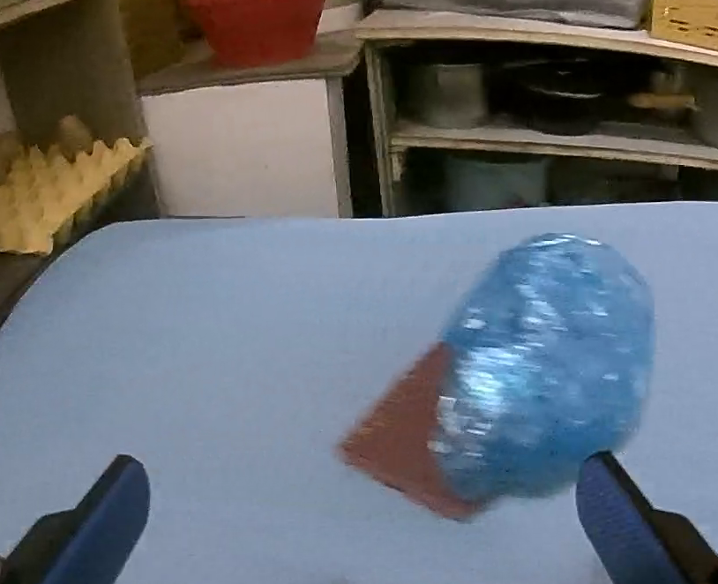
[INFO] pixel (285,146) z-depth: 31.3 inches
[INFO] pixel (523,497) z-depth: 8.3 inches
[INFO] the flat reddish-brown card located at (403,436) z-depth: 9.1 inches
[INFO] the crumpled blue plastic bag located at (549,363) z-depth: 7.8 inches
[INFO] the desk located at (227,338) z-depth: 12.1 inches
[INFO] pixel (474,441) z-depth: 7.6 inches
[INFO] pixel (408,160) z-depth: 38.6 inches
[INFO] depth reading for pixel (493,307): 8.6 inches
